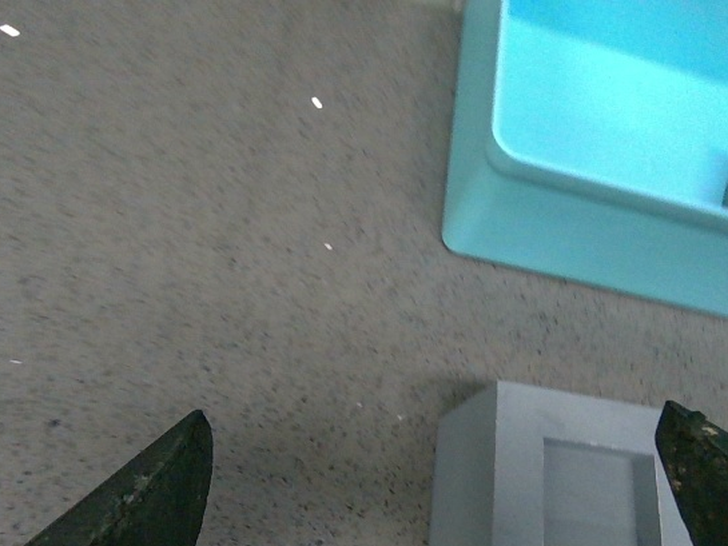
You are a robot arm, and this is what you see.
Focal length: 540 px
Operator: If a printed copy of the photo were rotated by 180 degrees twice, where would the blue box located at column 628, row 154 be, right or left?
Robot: right
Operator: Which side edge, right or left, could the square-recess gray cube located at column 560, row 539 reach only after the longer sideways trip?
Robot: left
